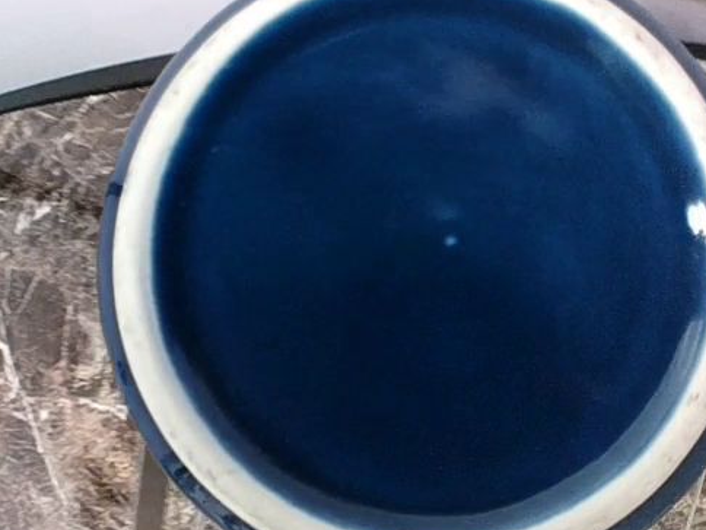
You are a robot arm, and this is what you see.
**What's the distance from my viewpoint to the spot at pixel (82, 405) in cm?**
Approx. 26.6 cm.

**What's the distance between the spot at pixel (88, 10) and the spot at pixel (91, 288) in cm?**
Approx. 17.5 cm.

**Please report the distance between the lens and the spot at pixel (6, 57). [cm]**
Approx. 31.7 cm.

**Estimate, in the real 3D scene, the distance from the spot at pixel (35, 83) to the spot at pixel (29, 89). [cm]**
Approx. 0.8 cm.

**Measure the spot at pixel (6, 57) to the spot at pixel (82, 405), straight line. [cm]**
Approx. 28.5 cm.

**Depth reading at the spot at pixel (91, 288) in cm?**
Approx. 27.7 cm.

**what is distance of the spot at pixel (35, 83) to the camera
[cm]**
Approx. 36.0 cm.

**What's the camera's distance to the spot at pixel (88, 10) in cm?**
Approx. 25.7 cm.

